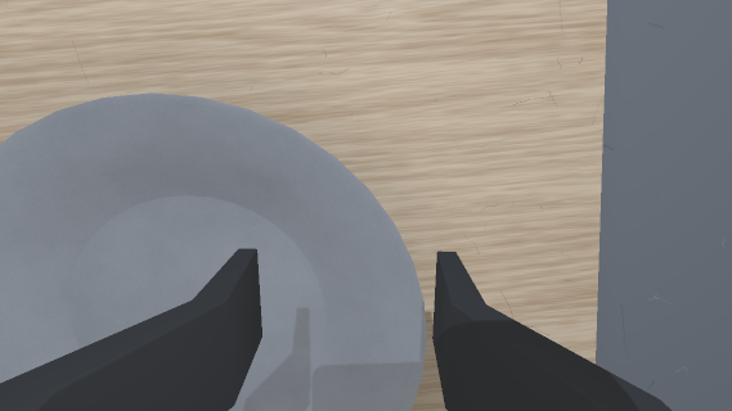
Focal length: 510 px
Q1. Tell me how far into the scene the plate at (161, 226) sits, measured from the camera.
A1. 207 millimetres

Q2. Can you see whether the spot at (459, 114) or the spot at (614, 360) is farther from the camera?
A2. the spot at (614, 360)

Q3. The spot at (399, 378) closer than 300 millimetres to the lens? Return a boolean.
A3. true

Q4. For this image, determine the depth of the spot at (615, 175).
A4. 208 millimetres

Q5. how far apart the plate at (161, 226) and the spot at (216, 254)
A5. 24 millimetres

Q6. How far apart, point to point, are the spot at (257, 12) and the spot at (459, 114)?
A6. 85 millimetres

